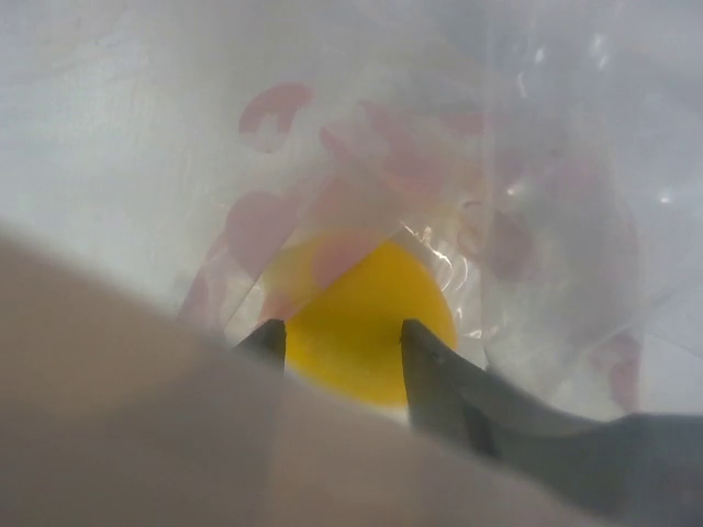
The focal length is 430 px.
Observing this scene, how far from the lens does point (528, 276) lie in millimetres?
203

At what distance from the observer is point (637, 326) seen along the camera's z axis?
0.21 meters

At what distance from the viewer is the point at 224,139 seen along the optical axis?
186 mm

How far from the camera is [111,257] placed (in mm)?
211

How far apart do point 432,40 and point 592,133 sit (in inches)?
3.03

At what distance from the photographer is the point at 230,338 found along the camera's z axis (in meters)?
0.22

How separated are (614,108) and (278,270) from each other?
155 mm

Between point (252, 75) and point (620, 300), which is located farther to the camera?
point (620, 300)

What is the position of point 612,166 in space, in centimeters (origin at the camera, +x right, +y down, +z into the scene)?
(11.1, -4.3, 18.2)

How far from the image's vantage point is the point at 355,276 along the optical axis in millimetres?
169

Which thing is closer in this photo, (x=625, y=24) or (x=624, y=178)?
(x=625, y=24)

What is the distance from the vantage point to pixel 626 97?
0.17 metres

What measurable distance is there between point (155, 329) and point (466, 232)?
161 millimetres

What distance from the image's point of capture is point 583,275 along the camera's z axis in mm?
201

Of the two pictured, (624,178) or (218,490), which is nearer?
(218,490)

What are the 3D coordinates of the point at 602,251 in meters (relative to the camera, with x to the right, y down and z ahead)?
(0.115, -0.007, 0.196)

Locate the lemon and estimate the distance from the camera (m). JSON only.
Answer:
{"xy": [367, 291], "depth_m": 0.165}

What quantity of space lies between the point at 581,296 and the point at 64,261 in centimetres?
25.5
